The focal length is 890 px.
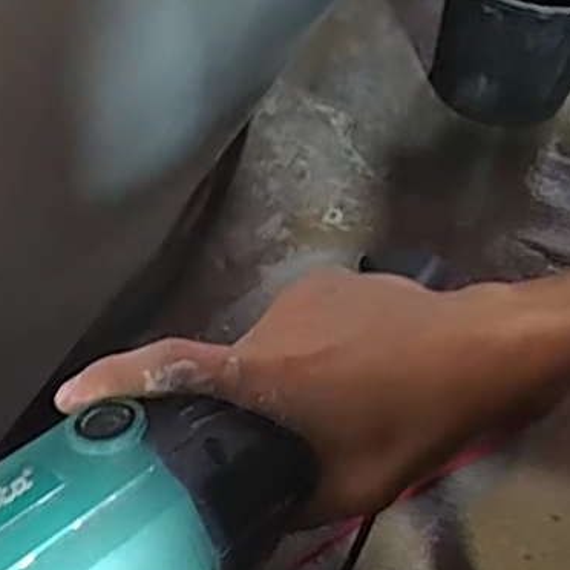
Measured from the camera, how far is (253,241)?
1241mm

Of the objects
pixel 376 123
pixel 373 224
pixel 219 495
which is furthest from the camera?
pixel 376 123

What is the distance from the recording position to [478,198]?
4.544 ft

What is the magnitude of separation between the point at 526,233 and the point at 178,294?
53.8 centimetres

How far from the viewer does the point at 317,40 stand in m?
1.459

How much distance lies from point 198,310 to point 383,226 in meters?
0.313

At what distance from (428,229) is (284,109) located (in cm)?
29.0

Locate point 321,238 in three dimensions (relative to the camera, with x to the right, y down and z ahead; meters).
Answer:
(0.049, -0.064, 1.270)

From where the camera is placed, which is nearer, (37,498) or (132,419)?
(37,498)

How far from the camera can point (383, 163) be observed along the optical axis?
1.387m

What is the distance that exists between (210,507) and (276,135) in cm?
112.7

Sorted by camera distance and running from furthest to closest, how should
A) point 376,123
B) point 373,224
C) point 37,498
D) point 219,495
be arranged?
point 376,123 > point 373,224 > point 219,495 > point 37,498

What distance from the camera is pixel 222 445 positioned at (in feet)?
0.999

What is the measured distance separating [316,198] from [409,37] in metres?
0.434

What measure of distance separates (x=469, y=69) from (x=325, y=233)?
0.333 metres

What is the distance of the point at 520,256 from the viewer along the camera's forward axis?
138.2 centimetres

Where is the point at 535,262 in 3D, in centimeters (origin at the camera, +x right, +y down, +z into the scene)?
(36.9, -3.0, 137.7)

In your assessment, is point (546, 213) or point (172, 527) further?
point (546, 213)

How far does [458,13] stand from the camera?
1.291 metres

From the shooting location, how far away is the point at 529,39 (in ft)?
4.312

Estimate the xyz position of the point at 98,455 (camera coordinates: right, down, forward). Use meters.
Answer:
(-0.061, 0.056, 0.287)

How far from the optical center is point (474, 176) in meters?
1.410
